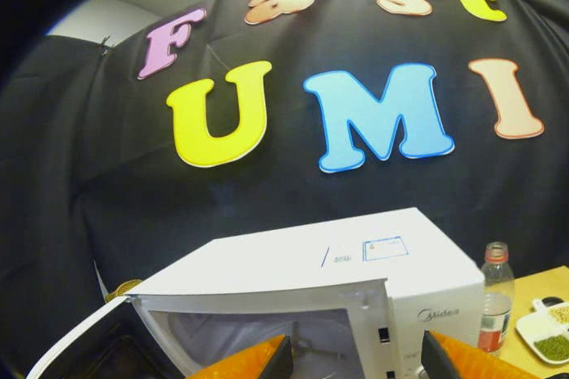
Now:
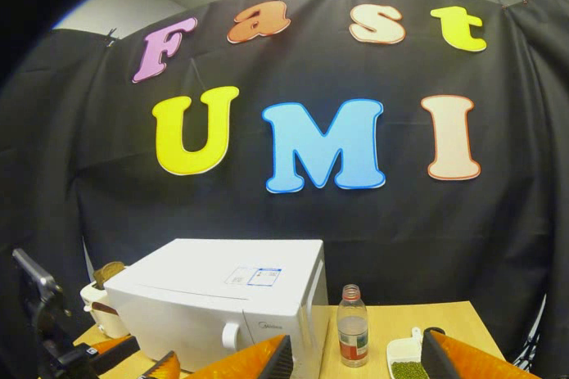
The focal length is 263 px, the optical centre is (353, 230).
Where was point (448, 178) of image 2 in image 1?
[516, 137]
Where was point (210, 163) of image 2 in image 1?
[246, 146]
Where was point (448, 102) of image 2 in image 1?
[494, 65]
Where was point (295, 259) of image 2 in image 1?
[404, 226]
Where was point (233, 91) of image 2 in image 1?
[265, 65]
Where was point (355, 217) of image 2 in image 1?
[429, 189]
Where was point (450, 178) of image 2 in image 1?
[519, 137]
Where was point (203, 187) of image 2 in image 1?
[240, 176]
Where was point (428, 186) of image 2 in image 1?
[497, 147]
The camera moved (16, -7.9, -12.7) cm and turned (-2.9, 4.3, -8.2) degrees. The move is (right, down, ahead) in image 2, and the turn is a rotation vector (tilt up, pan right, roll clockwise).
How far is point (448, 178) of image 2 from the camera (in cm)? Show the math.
Match in image 1: (516, 137)
Lens distortion: too large to triangulate
Depth by eye ≈ 72.4 cm
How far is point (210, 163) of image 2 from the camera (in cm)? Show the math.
Match in image 1: (246, 146)
Lens distortion: too large to triangulate
Depth by eye ≈ 69.8 cm
